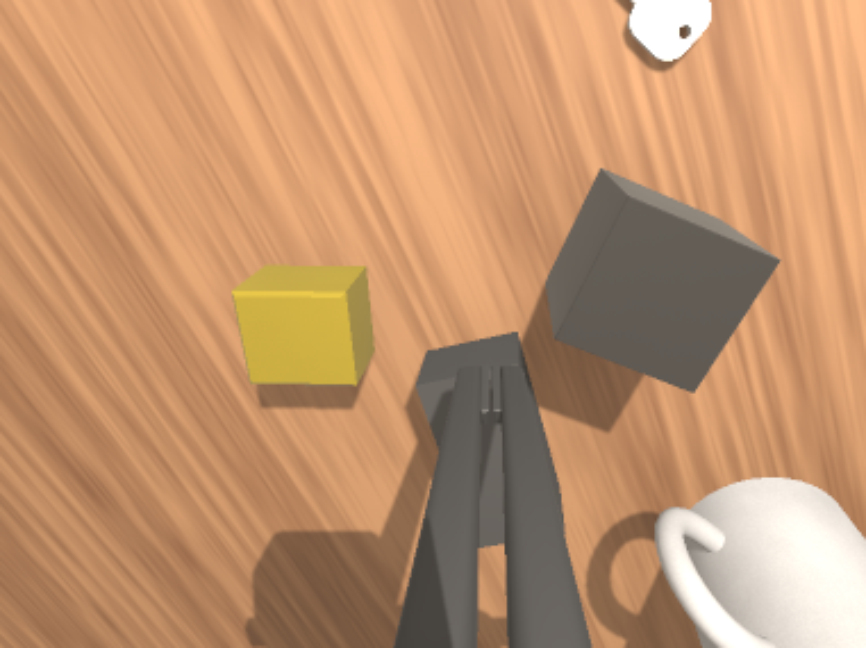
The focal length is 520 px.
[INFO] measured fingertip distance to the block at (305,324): 0.064 meters
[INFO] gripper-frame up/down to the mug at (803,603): 0.074 meters down
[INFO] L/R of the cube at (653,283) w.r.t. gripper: right
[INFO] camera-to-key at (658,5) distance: 0.155 meters
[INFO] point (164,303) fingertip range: 0.136 meters
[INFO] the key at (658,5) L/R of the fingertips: right
